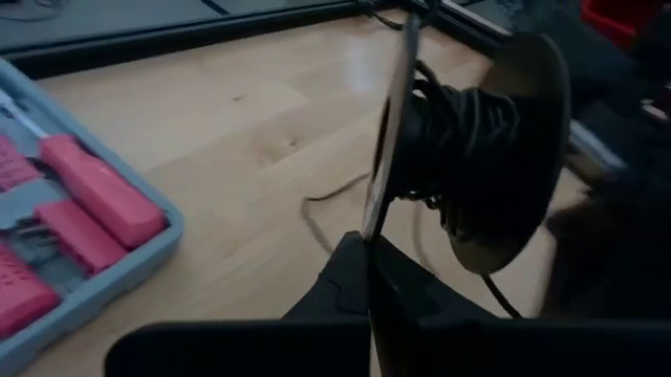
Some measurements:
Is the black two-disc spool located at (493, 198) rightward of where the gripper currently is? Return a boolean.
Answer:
true
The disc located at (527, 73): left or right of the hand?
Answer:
Right.
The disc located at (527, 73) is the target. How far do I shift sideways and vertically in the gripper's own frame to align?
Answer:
You'd move 4.8 cm right and 5.4 cm up.
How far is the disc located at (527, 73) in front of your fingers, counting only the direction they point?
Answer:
Still 1.2 cm.
